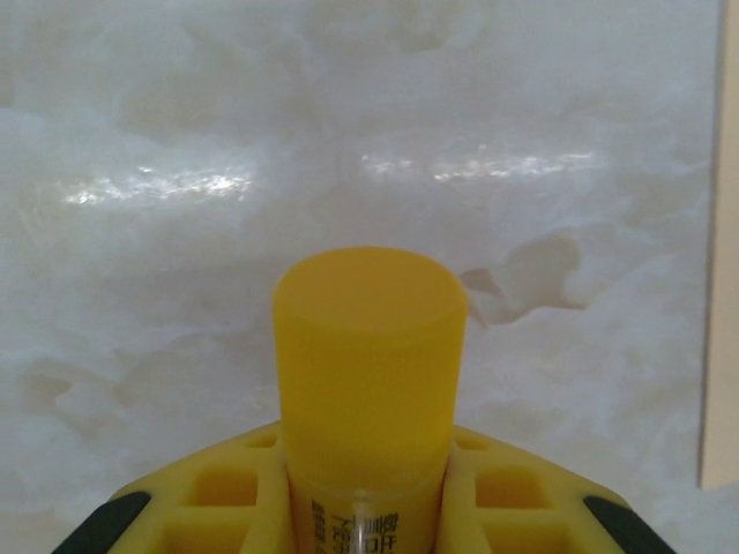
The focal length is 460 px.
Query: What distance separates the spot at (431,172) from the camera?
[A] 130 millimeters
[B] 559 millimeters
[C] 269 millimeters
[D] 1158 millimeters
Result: A
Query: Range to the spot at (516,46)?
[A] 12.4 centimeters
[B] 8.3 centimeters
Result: A
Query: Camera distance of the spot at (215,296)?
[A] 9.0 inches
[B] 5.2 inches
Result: B
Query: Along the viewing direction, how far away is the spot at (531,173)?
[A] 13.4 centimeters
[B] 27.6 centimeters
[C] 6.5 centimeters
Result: A
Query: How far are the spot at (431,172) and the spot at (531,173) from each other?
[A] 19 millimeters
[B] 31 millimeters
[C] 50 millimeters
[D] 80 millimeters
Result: B
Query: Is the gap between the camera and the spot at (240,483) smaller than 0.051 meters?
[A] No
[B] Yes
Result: A
